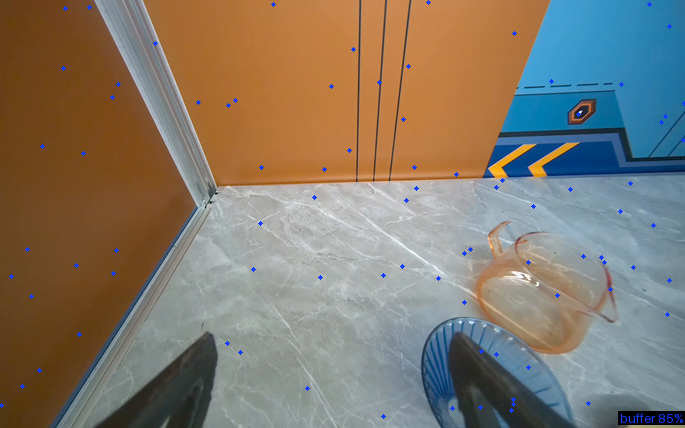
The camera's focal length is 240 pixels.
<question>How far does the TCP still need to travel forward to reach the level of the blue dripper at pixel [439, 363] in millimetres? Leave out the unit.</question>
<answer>58</answer>
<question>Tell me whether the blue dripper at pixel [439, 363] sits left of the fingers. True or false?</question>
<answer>false</answer>
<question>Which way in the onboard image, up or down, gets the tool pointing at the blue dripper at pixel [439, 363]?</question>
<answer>down</answer>
